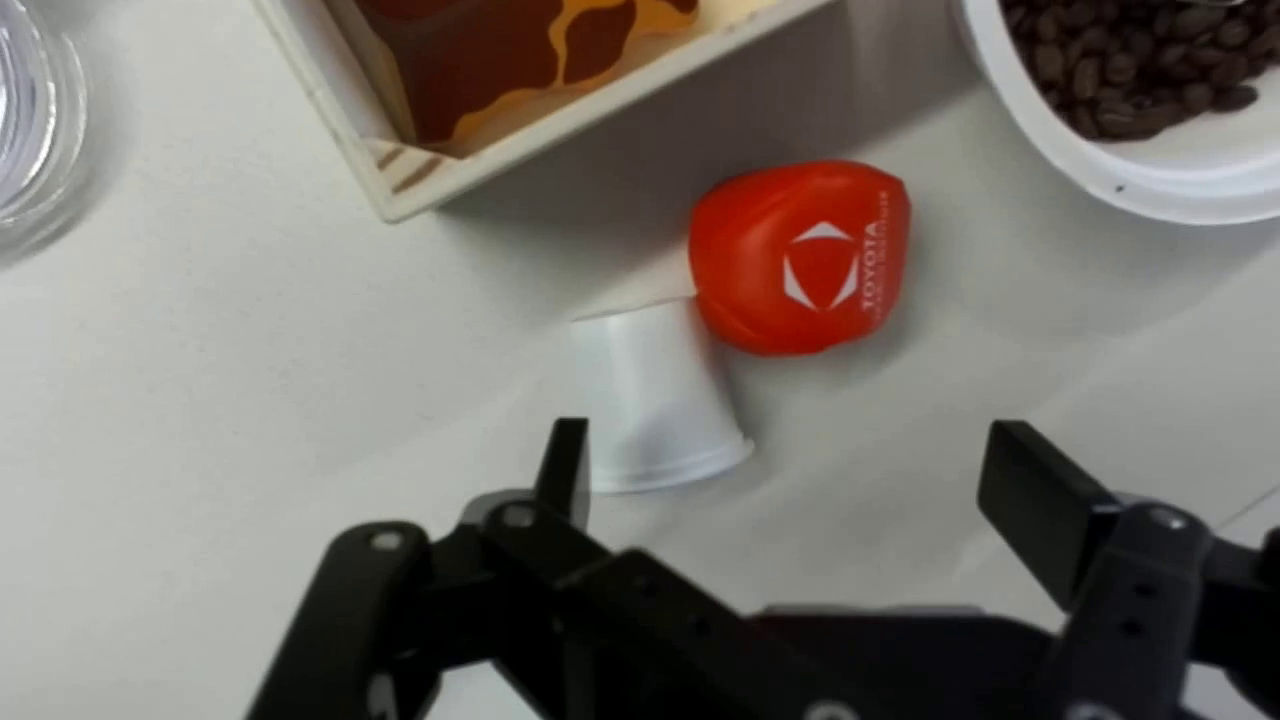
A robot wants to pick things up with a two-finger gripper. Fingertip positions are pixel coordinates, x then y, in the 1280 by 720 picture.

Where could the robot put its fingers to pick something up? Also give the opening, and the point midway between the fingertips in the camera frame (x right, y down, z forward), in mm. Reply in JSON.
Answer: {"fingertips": [[633, 198], [872, 357]], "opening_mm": 87, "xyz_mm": [33, -23, 210]}

